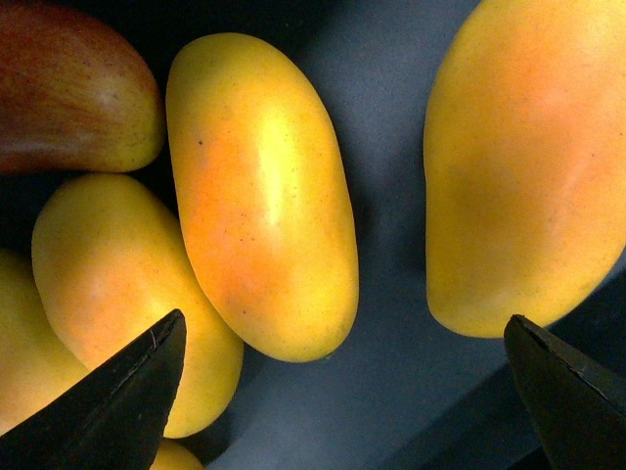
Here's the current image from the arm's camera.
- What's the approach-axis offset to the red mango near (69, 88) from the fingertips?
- It's 6.0 cm.
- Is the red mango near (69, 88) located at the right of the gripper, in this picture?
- No
